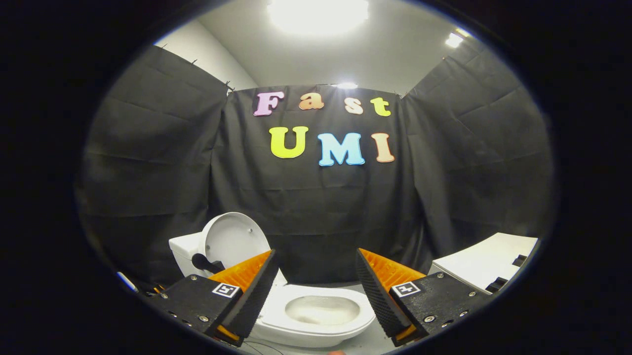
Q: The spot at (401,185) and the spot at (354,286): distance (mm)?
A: 1059 millimetres.
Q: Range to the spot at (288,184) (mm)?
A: 1190 millimetres.
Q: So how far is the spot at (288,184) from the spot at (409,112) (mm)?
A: 1360 millimetres.
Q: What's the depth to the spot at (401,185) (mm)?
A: 1199 millimetres.
